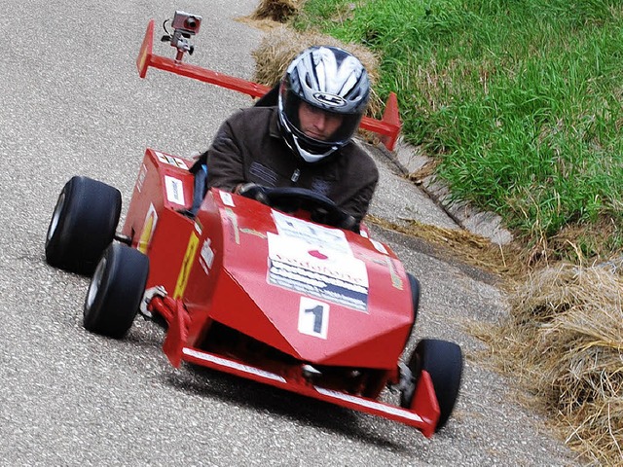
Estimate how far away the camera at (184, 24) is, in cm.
1656.2
